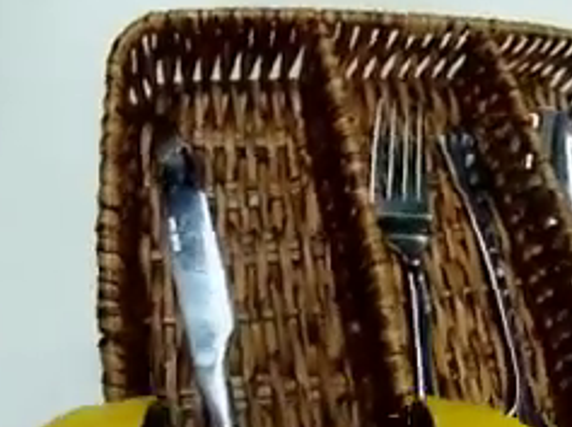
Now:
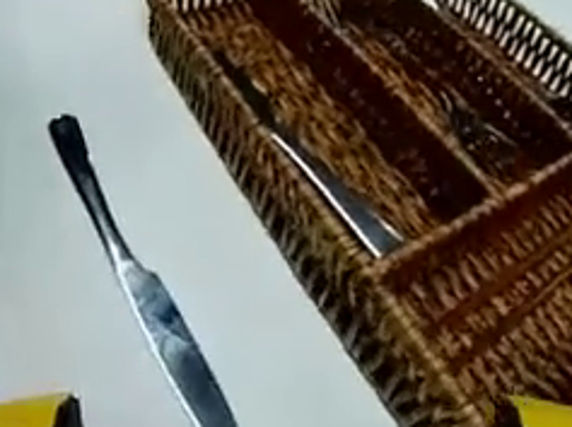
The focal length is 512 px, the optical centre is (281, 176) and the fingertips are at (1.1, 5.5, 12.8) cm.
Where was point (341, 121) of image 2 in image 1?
[331, 394]
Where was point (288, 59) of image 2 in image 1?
[310, 230]
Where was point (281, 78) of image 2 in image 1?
[279, 271]
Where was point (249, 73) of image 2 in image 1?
[233, 249]
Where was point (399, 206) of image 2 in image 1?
out of view
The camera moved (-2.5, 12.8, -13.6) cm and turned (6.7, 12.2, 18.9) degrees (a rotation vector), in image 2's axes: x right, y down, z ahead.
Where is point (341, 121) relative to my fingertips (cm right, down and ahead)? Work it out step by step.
Match in image 1: (331, 394)
Lens distortion: large, but it mostly cancels out here
Corrected for the turn = (331, 394) rotated by (-6.7, -12.2, -18.9) degrees = (304, 453)
Disparity in y = 453 - 121 = 332 px
Pixels from centre = 453 - 176 = 277 px
Depth = (focal length * move down - pixels from centre * move ahead) / disparity = (512 * 12.8 - 277 * (-13.6)) / 332 = (6553.6 - (-3767.2)) / 332 = 10320.8 / 332 = 31.1 cm
Right of the camera = (x - centre x) * depth / focal length = (341 - 281) * 31.1 / 512 = 3.6 cm
Down from the camera = (y - centre y) * depth / focal length = (121 - 176) * 31.1 / 512 = -3.3 cm
Offset = (right, down, depth) - fingertips = (3.6, -3.3, 31.1) - (1.1, 5.5, 12.8) = (2.5, -8.8, 18.3) cm
Between the fingers? no
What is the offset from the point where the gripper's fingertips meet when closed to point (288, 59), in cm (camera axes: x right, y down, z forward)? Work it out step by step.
Match in image 1: (310, 230)
Lens distortion: small
Corrected for the turn = (310, 230) rotated by (-6.7, -12.2, -18.9) degrees = (228, 297)
Disparity in y = 297 - 59 = 238 px
Pixels from centre = 297 - 176 = 121 px
Depth = (focal length * move down - pixels from centre * move ahead) / disparity = (512 * 12.8 - 121 * (-13.6)) / 238 = (6553.6 - (-1645.6)) / 238 = 8199.2 / 238 = 34.5 cm
Right of the camera ≈ 0.5 cm
Down from the camera ≈ -8.1 cm
Offset = (right, down, depth) - fingertips = (0.5, -8.1, 34.5) - (1.1, 5.5, 12.8) = (-0.6, -13.6, 21.7) cm
Between the fingers? no
